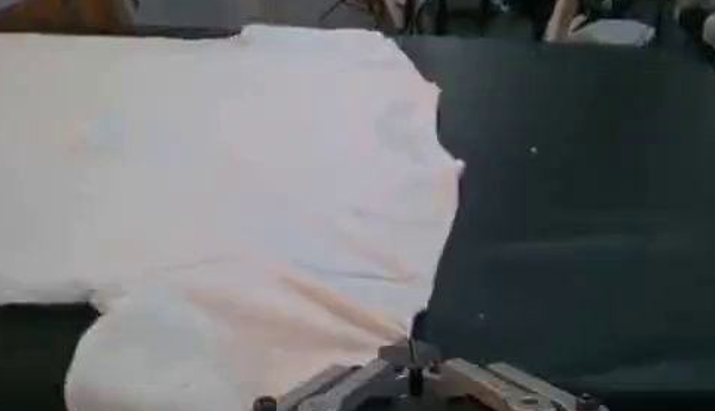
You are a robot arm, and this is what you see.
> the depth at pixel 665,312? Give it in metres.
roughly 0.243 metres
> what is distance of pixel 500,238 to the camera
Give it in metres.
roughly 0.295 metres
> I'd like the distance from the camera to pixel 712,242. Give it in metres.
roughly 0.287 metres
